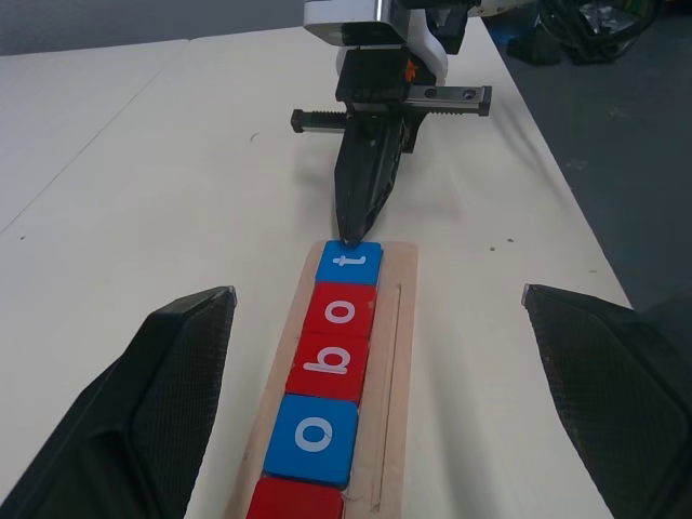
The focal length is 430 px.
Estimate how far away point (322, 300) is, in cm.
20.7
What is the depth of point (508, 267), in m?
0.22
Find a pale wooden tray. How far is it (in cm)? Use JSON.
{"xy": [373, 492], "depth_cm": 14.7}
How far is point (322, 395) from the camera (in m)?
0.17
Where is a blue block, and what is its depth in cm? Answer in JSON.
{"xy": [314, 437], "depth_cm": 15.8}
